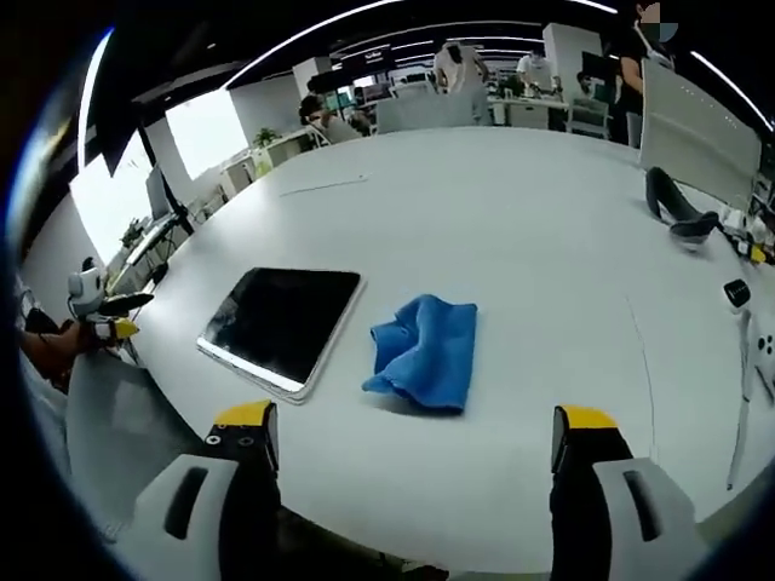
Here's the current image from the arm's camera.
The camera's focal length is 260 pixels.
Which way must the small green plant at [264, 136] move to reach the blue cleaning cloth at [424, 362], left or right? right
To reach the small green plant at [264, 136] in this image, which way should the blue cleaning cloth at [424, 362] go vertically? up
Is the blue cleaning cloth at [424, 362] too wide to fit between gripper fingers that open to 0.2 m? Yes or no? No.
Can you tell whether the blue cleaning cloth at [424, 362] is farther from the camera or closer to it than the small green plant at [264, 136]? closer
